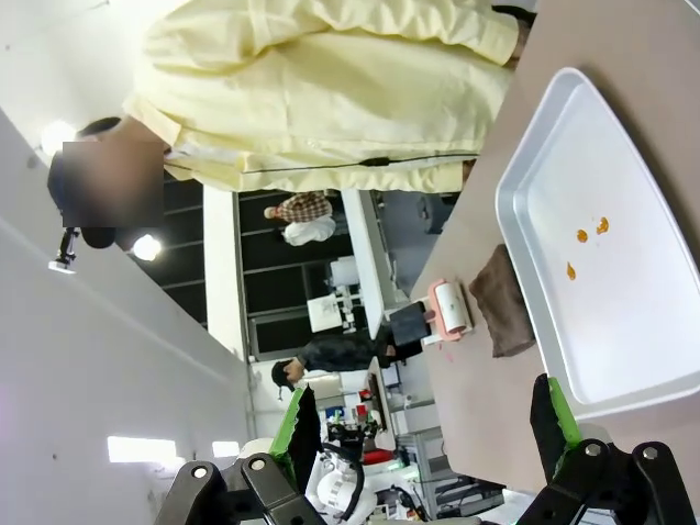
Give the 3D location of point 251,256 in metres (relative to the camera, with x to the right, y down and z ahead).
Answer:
(-1.836, -0.118, 7.301)

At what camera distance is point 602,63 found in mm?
320

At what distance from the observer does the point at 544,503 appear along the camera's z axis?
0.065 metres

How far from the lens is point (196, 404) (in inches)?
145.86

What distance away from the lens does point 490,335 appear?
70.9cm

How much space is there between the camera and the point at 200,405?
12.515ft

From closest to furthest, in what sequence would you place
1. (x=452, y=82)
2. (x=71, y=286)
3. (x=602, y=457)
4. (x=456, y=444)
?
1. (x=602, y=457)
2. (x=452, y=82)
3. (x=456, y=444)
4. (x=71, y=286)

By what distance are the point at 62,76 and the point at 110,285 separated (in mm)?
1904

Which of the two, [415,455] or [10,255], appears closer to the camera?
[10,255]

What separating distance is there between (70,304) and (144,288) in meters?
1.145

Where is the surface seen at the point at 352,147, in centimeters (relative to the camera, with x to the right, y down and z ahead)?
(0.4, -20.9, 71.1)

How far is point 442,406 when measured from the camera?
3.687ft

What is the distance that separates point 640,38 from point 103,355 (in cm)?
286.4

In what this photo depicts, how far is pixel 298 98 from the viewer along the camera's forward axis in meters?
0.613

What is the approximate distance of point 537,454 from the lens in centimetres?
56.9

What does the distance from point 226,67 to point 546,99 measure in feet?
1.528

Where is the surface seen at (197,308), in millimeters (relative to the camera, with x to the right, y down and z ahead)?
(-2549, 751, 6344)

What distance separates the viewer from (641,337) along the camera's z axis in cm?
33.2

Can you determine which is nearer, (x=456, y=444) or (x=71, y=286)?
(x=456, y=444)

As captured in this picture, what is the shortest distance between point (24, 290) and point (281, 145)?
1.820m

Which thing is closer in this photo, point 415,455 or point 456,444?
point 456,444

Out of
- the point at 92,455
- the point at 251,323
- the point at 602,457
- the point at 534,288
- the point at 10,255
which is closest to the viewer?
the point at 602,457

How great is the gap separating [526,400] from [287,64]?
676 millimetres
